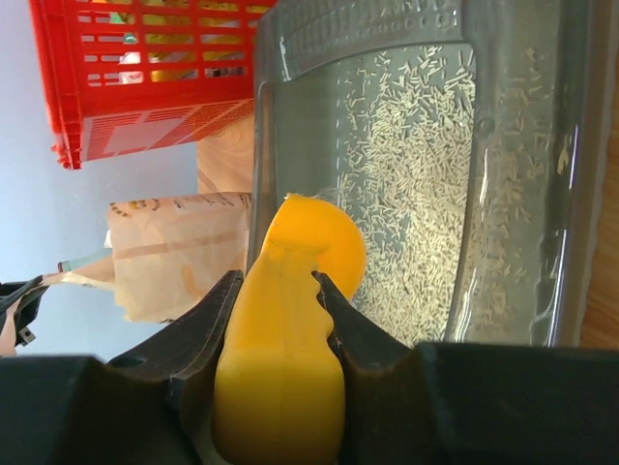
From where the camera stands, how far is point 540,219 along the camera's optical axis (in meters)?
0.17

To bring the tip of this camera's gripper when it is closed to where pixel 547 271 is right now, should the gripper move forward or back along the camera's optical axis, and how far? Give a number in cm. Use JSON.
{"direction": "forward", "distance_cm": 2.3}

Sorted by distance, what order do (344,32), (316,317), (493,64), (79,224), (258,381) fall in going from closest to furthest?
(258,381) → (316,317) → (493,64) → (344,32) → (79,224)

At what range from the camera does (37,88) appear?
27.38 inches

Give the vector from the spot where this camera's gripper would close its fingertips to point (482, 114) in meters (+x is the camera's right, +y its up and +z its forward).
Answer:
(0.085, 0.062, 0.016)

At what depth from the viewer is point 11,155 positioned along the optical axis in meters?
0.71

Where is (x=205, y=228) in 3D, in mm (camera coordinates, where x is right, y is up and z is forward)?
(-106, 4, 416)

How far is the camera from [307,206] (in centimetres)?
18.7

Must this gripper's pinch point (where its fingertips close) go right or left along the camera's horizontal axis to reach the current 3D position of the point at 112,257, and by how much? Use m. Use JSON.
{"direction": "left", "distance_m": 0.162}

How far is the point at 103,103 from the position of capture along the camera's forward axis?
315mm

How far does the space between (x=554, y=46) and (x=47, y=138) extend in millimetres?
823

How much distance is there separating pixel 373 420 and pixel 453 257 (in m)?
0.25

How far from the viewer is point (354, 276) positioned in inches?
7.09

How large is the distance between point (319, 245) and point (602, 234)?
0.15 meters

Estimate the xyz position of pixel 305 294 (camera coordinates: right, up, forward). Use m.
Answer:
(-0.001, -0.016, 0.109)

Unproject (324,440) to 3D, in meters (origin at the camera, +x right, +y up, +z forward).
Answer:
(0.002, -0.035, 0.071)

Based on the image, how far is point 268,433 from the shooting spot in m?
0.07

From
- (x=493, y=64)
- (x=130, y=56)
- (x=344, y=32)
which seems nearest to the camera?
(x=493, y=64)

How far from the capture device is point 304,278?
0.12 metres

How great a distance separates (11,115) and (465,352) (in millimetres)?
877

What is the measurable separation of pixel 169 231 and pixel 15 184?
0.54 metres

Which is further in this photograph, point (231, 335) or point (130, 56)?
point (130, 56)

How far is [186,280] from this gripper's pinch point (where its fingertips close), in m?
0.27

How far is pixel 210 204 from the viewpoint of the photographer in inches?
17.03

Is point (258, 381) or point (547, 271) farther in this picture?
point (547, 271)

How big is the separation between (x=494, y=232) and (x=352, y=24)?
0.485 ft

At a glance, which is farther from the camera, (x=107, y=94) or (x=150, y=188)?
(x=150, y=188)
